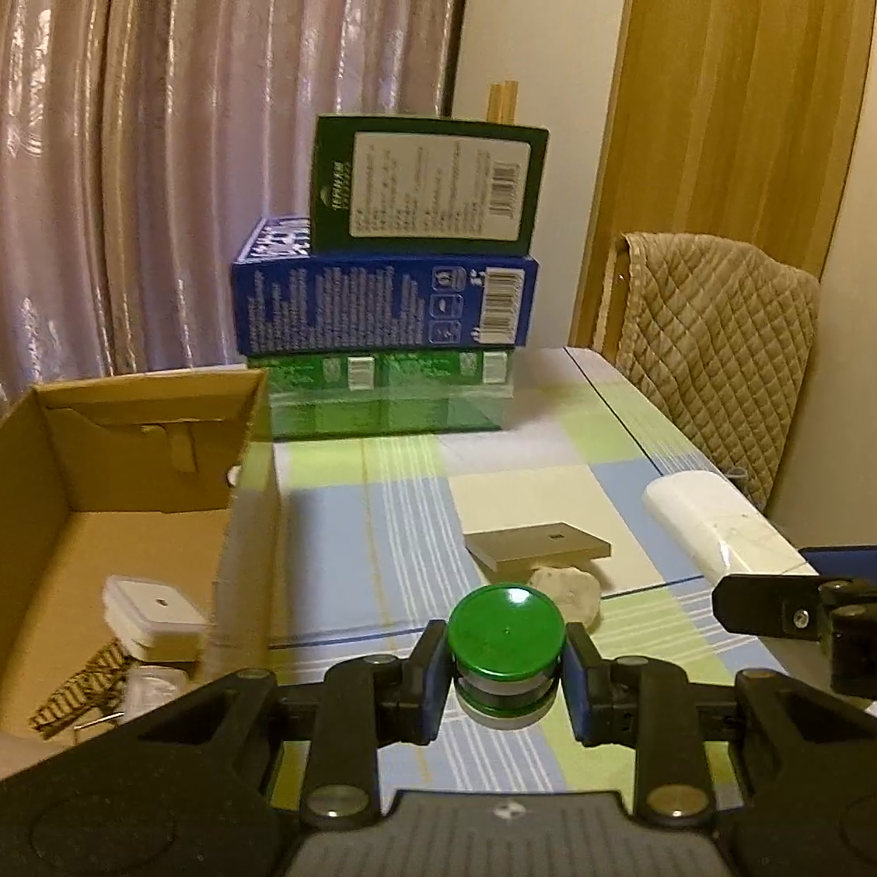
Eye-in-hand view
To reach the cardboard box at pixel (295, 303), the green lid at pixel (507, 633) would have to move horizontally in the image, toward the left.
The side of the image the quilted beige cover at pixel (718, 328) must move toward to reach the green lid is the left.
The green lid is the target; the vertical direction the quilted beige cover at pixel (718, 328) needs to travel in the image is down.
Camera depth of the quilted beige cover at pixel (718, 328) relative to the green lid: farther.
versus the cardboard box at pixel (295, 303), the green lid in camera depth: closer
